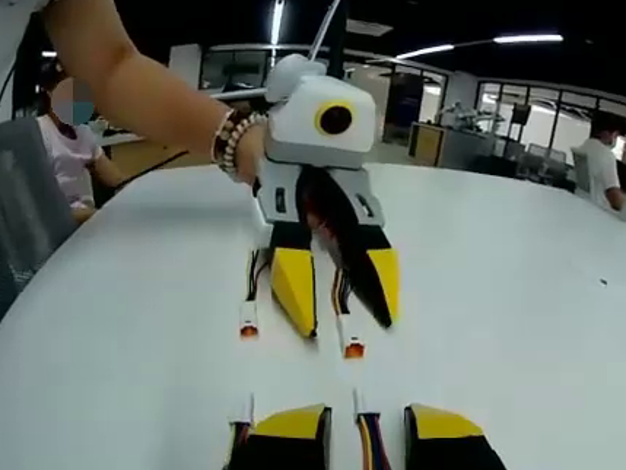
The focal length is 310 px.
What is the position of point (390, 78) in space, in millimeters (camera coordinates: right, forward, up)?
(1426, 5566, 3231)

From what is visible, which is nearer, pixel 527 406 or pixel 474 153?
pixel 527 406

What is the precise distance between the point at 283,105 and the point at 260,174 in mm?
52

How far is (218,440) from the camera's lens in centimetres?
10.4

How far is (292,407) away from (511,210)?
0.47 meters

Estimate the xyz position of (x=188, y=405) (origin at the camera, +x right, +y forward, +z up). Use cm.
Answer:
(-6.0, 11.9, -7.5)

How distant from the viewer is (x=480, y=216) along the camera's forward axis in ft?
1.25

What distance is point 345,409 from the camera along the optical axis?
0.12 m

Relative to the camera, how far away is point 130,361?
0.457ft

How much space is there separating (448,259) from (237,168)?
0.21 m

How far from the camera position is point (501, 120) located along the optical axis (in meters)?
4.58

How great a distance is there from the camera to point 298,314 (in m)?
0.16

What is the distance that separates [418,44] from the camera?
17.068 ft

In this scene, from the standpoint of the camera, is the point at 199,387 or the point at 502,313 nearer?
the point at 199,387

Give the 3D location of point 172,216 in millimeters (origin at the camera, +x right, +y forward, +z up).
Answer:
(-162, 330, 24)

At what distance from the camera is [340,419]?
0.380ft

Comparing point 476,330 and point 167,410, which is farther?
point 476,330

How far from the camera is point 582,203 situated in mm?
640

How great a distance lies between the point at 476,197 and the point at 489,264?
271 millimetres

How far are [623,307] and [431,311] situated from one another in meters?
0.23

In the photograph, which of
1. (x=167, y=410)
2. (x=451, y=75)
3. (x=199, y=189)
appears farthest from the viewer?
(x=451, y=75)

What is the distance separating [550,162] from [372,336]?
5634 mm

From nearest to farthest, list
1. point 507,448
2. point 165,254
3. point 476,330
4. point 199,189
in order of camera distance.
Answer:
point 507,448 < point 476,330 < point 165,254 < point 199,189
